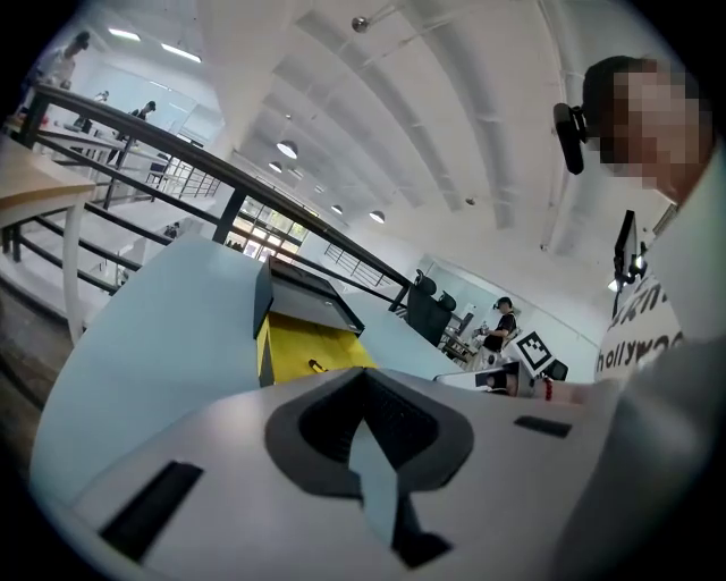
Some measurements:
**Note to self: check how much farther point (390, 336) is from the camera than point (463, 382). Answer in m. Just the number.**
0.5

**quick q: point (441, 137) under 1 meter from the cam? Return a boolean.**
false

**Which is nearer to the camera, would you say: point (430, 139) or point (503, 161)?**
point (503, 161)

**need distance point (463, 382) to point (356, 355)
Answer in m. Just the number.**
0.2

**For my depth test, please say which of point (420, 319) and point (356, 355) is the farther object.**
point (420, 319)

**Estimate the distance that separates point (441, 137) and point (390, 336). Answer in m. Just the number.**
3.9

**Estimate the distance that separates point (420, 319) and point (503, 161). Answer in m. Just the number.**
3.2

